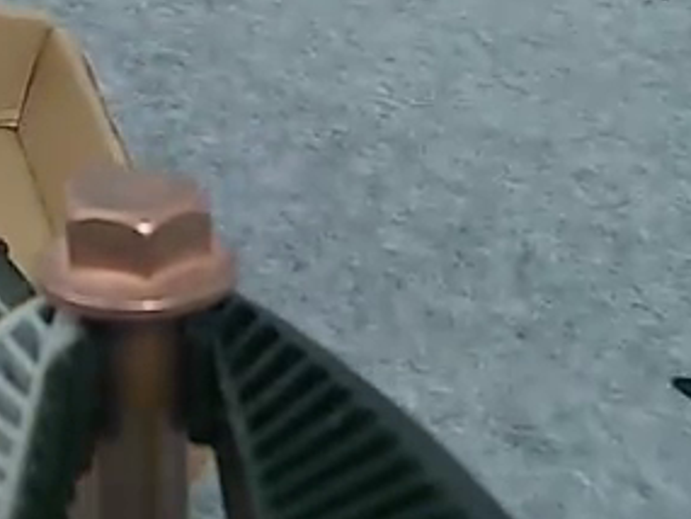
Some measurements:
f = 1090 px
Measured in 3D, the distance from the spot at [132, 190] to the spot at [158, 289] is 12 millimeters.
The camera sees the spot at [403, 430] at a depth of 103 millimeters.
The distance from the camera to the spot at [158, 289] is 115 millimeters.
